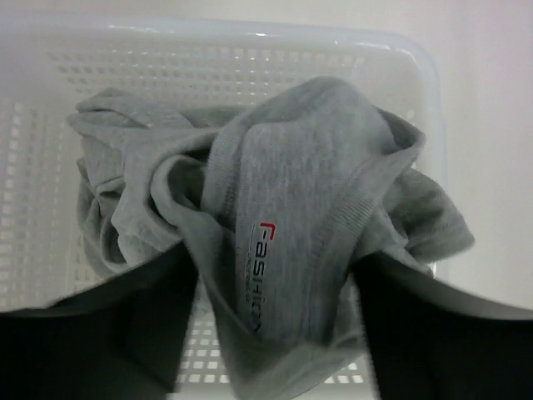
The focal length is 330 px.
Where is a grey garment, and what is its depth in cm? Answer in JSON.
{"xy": [311, 181], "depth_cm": 11.5}
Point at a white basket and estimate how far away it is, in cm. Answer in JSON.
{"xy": [58, 58], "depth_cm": 25.0}
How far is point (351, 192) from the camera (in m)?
0.113
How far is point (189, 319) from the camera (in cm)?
13.3
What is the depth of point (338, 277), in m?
0.113
